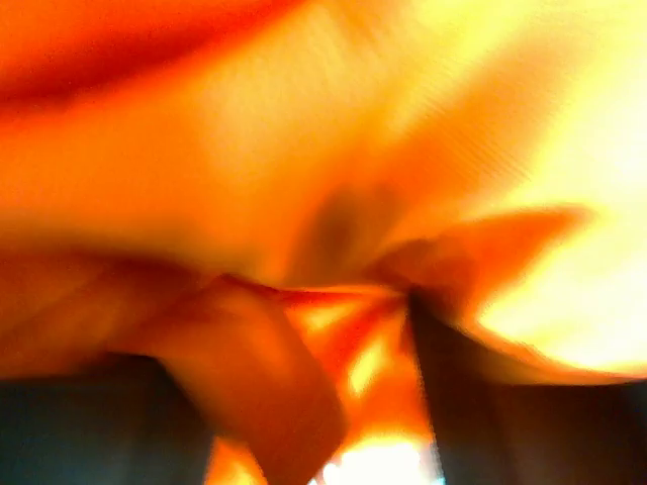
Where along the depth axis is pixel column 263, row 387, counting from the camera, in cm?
8.9

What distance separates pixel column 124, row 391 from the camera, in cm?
6.9

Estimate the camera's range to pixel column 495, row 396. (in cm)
7.8

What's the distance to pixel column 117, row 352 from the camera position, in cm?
8.4

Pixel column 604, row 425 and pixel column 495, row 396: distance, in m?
0.027

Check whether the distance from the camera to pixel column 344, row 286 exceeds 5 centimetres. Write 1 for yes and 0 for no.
1

